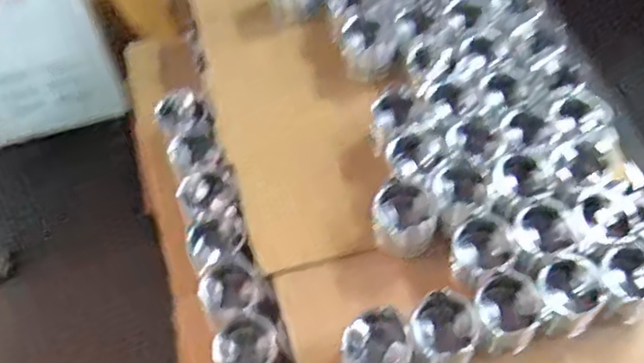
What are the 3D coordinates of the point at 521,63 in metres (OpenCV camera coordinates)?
(0.343, -0.203, 1.163)

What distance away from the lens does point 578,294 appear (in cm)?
97.1

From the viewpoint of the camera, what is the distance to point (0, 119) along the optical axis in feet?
5.25

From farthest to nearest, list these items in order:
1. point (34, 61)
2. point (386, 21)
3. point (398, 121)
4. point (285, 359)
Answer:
point (34, 61), point (386, 21), point (398, 121), point (285, 359)

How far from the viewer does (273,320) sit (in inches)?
40.47

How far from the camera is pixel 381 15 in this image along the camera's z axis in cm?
129.2

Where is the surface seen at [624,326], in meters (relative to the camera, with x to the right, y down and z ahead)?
(0.454, 0.217, 0.985)

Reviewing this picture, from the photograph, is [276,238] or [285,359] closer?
[285,359]

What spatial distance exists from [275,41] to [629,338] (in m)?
0.86

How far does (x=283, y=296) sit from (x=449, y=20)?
591 mm

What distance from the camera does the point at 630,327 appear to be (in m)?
0.98

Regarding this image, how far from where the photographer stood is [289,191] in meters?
1.12

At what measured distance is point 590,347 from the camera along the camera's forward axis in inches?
38.61

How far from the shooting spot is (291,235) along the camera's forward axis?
112.6 cm

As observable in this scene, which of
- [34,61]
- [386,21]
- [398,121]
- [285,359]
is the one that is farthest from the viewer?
[34,61]

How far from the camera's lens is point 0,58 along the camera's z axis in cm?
152.9

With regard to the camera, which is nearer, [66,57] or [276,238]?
[276,238]

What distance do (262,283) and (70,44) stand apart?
80.1cm

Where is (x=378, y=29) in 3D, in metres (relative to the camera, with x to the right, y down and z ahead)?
(0.108, -0.284, 1.305)

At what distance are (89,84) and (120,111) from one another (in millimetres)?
90

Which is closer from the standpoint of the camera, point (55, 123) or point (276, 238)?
point (276, 238)

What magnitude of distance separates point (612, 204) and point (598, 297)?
0.17 meters

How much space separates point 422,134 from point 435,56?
202 millimetres
